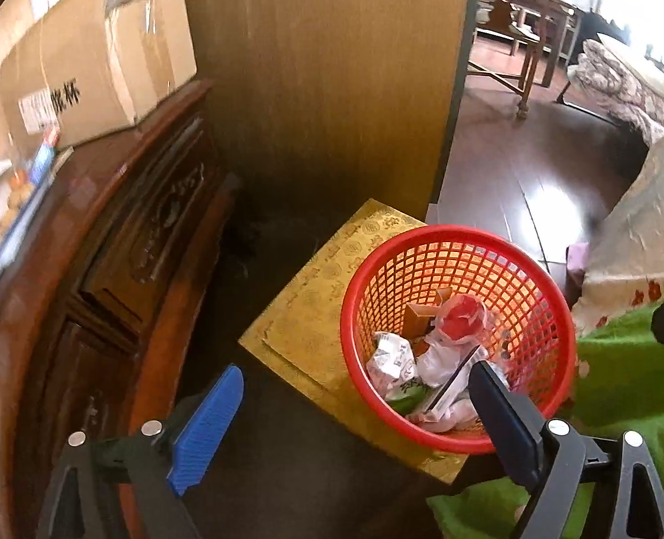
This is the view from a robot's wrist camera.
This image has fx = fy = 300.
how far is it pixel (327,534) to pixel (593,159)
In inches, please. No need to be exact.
66 inches
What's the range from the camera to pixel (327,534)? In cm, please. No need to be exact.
38 centimetres
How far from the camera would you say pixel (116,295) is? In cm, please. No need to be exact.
28 centimetres
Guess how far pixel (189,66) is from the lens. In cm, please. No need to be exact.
37 centimetres
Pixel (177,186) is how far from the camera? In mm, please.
377 millimetres
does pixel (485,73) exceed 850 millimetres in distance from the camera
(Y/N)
Y
